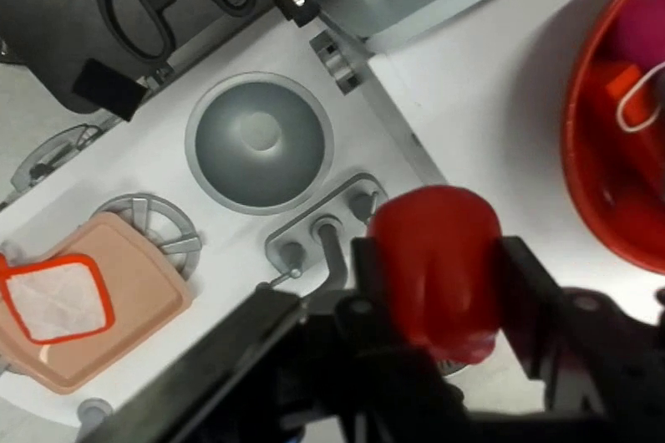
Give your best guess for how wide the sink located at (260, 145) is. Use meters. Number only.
0.161
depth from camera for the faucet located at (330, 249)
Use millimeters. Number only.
660
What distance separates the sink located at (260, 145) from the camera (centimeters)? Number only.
69.4
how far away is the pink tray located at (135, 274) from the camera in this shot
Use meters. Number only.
0.699
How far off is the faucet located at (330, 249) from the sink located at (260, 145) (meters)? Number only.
0.145
